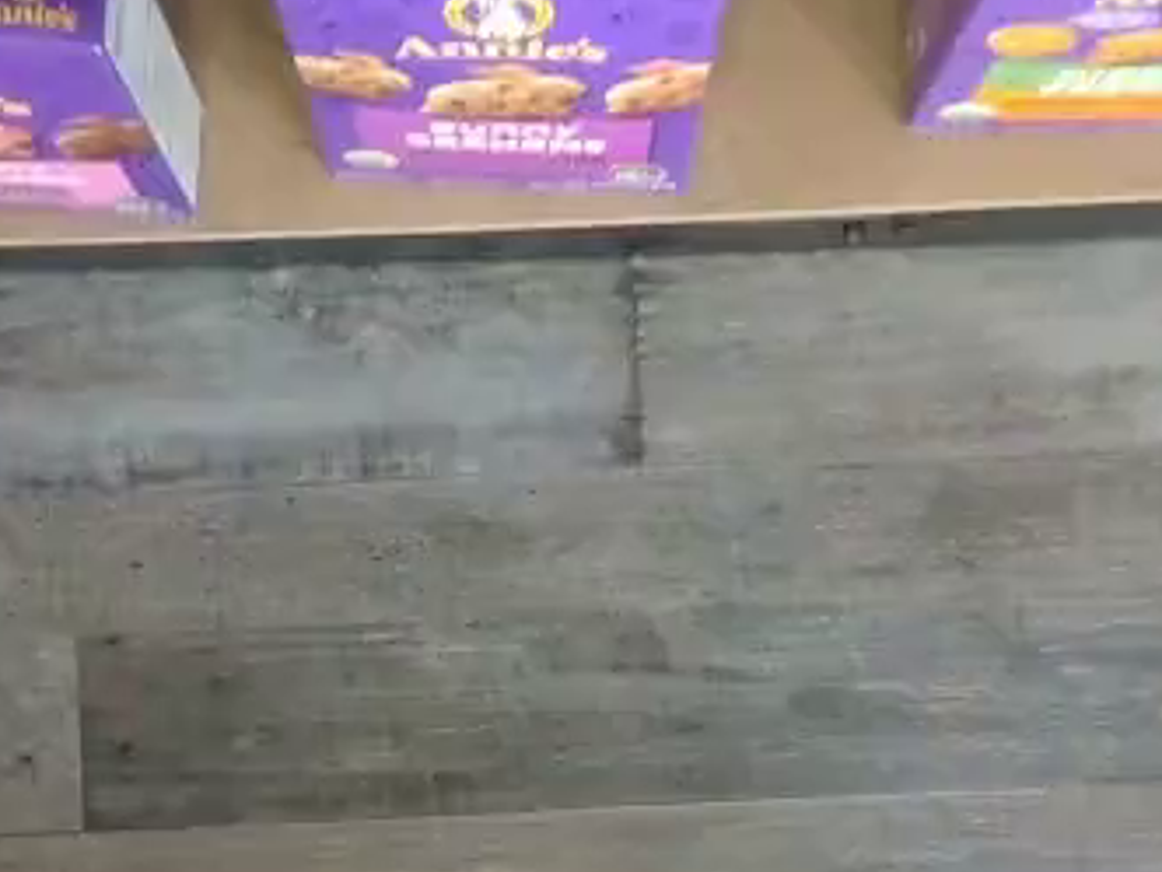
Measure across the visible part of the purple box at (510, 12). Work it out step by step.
Physical span ≈ 13.6 cm
Opposite edges: (281, 12), (722, 12)
Span in pixels = 722 - 281 = 441 px
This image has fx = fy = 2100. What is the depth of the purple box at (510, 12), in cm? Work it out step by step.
Depth = focal length × physical span / span in pixels = 2100 × 13.6 / 441 = 64.8 cm
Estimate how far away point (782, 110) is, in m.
0.821
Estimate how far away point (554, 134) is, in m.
0.752
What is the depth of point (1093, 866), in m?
0.858
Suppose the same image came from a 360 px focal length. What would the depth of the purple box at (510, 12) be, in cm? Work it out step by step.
Depth = focal length × physical span / span in pixels = 360 × 13.6 / 441 = 11.1 cm
